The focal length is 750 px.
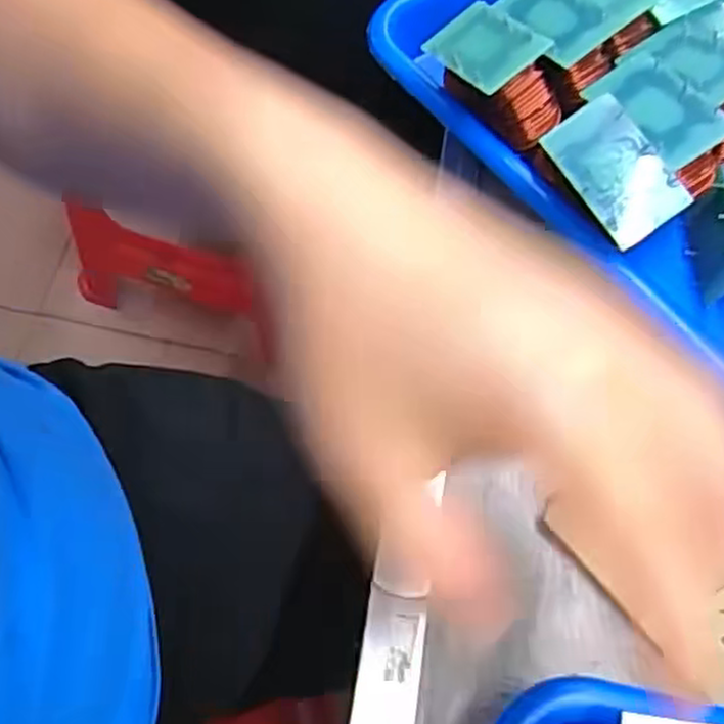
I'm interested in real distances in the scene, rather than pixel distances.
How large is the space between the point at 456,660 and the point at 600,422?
138mm

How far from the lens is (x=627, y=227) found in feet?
0.884

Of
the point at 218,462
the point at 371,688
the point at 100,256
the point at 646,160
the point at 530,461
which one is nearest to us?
the point at 530,461

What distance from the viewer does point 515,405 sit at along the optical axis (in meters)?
0.144

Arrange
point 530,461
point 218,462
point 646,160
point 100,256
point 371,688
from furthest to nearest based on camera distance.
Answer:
point 100,256 → point 218,462 → point 646,160 → point 371,688 → point 530,461

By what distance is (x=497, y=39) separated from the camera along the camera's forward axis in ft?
0.959

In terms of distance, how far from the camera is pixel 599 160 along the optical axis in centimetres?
26.9

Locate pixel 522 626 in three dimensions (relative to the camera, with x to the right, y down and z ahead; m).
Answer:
(0.052, 0.087, 0.255)

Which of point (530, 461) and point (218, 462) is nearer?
point (530, 461)

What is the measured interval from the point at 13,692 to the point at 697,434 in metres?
0.237

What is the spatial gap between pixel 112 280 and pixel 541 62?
874 millimetres

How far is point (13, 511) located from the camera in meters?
0.290

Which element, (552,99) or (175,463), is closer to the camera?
(552,99)

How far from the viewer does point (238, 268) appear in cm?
91.2

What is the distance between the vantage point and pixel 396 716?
0.794ft

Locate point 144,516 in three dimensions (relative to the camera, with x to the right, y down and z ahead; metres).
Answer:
(-0.107, 0.076, 0.365)

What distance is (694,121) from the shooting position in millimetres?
278

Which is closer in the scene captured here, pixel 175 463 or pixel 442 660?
pixel 442 660

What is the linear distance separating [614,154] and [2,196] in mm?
607

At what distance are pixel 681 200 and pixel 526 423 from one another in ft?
0.543

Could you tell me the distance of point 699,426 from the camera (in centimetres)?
16.6

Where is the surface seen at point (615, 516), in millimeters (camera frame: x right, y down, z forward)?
(49, 30, 149)

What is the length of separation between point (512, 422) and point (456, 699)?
0.456 ft
